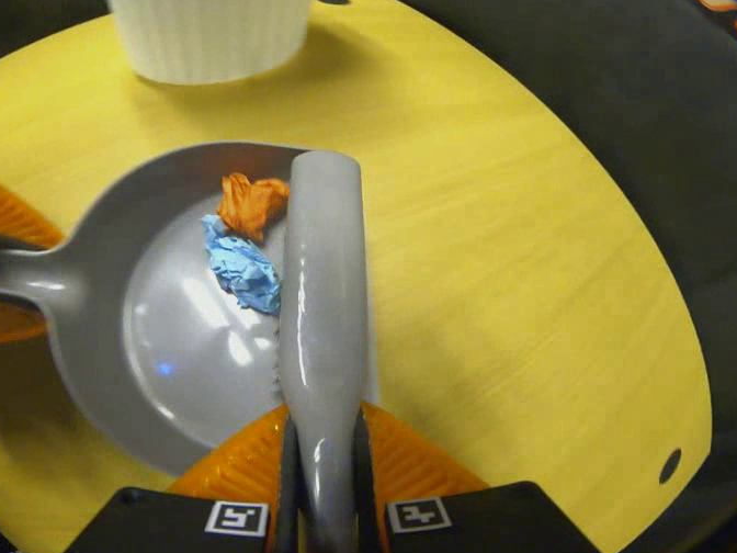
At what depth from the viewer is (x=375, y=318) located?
0.184m

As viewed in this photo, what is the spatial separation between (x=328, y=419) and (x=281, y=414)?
24 millimetres

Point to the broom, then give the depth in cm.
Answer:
(322,297), 12.9 cm

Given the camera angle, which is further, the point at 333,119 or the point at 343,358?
the point at 333,119

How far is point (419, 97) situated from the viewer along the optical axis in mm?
271

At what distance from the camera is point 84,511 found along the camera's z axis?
112 millimetres

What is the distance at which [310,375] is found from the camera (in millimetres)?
117

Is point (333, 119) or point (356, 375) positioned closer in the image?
point (356, 375)

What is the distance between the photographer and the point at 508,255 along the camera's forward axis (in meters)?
0.218

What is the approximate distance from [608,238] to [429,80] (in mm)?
219

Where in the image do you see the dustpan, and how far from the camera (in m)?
[160,319], 0.157 m

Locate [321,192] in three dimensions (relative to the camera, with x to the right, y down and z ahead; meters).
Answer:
(-0.018, -0.040, 0.145)

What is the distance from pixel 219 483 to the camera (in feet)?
0.260

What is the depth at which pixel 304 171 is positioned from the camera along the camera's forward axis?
0.150 m

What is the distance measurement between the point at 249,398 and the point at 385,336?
0.076 metres

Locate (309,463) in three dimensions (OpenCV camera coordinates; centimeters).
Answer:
(-1.7, 6.9, 10.3)

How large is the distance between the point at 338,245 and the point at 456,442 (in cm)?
13.2

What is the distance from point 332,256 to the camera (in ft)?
0.443
